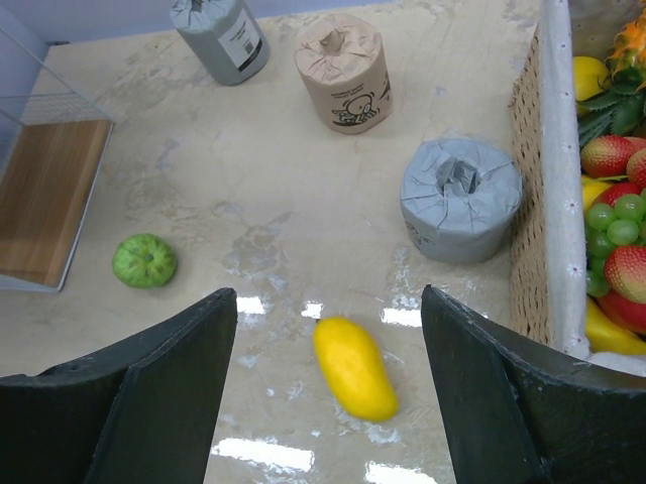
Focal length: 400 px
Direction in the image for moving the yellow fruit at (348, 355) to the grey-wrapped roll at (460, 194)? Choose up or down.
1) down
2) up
2) up
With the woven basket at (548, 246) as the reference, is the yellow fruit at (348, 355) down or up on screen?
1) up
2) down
2) down
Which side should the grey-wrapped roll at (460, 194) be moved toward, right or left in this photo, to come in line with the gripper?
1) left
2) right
1) left
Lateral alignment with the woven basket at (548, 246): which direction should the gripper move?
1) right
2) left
1) right
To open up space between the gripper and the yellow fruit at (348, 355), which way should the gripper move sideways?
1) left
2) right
1) left
